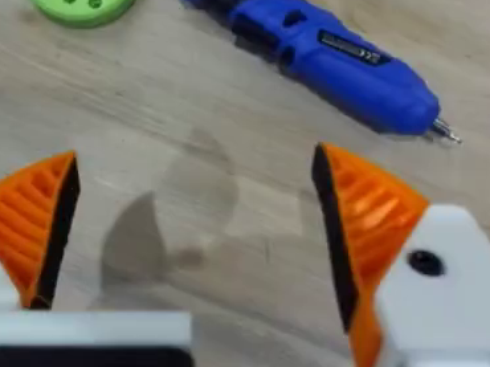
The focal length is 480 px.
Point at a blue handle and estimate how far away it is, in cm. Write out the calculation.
Position in the image: (286, 29)
Opposite edges: (287, 75), (328, 11)
Size in pixels = sqrt((328 - 287)**2 + (75 - 11)**2) = 76 px
Real size ~ 5.1 cm
Distance from the camera = focal length * real size / size in pixels = 480 * 5.1 / 76 = 32.2 cm
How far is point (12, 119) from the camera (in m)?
0.359
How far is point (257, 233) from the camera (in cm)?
34.2
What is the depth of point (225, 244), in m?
0.341
